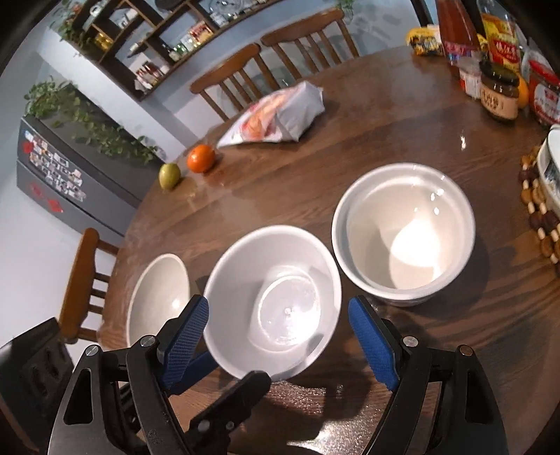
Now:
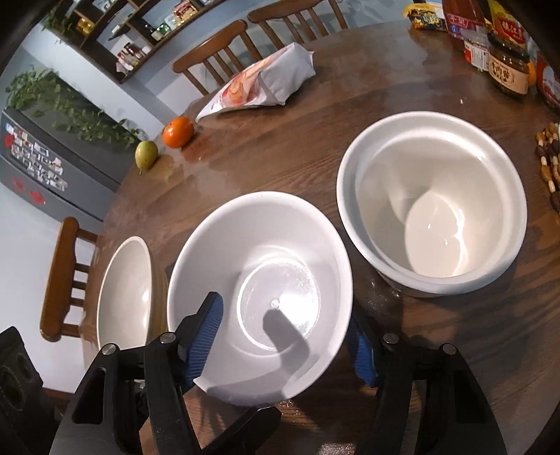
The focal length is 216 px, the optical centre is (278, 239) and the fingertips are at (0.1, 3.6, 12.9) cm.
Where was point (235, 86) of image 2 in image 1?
[254, 121]
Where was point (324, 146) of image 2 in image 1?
[331, 182]
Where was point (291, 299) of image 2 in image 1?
[300, 307]
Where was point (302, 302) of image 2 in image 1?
[309, 309]
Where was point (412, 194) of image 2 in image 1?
[397, 226]
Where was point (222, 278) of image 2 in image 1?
[246, 292]
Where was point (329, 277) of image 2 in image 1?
[328, 291]
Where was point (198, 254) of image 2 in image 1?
[227, 274]
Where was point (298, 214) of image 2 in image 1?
[306, 243]
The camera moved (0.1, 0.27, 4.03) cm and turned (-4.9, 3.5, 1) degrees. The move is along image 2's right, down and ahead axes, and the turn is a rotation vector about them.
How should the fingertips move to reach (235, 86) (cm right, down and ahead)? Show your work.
In image 1: (254, 121)
Lens distortion: too large to triangulate
Depth by eye ≈ 23.2 cm
Right of the camera ≈ -5.7 cm
Down from the camera ≈ -20.4 cm
Offset = (right, down, depth) - fingertips = (-5.7, -20.4, 23.2) - (0.1, 3.6, 12.9) = (-5.8, -24.0, 10.3) cm
Between the fingers? no
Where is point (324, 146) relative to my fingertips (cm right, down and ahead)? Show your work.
In image 1: (331, 182)
Lens distortion: too large to triangulate
Depth by eye ≈ 17.8 cm
Right of the camera ≈ 4.2 cm
Down from the camera ≈ -8.4 cm
Offset = (right, down, depth) - fingertips = (4.2, -8.4, 17.8) - (0.1, 3.6, 12.9) = (4.1, -12.0, 4.9) cm
Between the fingers? no
